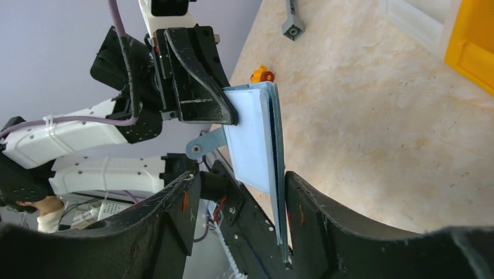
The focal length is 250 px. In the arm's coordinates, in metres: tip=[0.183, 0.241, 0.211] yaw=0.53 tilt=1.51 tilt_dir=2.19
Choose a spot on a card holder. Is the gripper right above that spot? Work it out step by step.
Card holder: pixel (253, 140)
Spot straight below the gripper: (413, 226)
Offset right in the picture ≈ -0.034 m
Offset up in the picture ≈ 0.057 m
Picture right, in the arm's axes = (cos(yaw), sin(yaw)) = (cos(0.53), sin(0.53)) = (0.863, 0.506)
Picture up, in the arm's axes = (-sin(yaw), cos(yaw)) = (-0.506, 0.863)
Move = offset right × picture right + offset up × picture up = -0.034 × (0.863, 0.506) + 0.057 × (-0.506, 0.863) = (-0.058, 0.032) m
Target = tip + move = (0.183, 0.241) + (-0.058, 0.032) = (0.125, 0.273) m
Length of the move = √((-0.058)² + 0.032²) = 0.066 m
Lined up (within 0.02 m)? 0.066 ≥ 0.02, so no
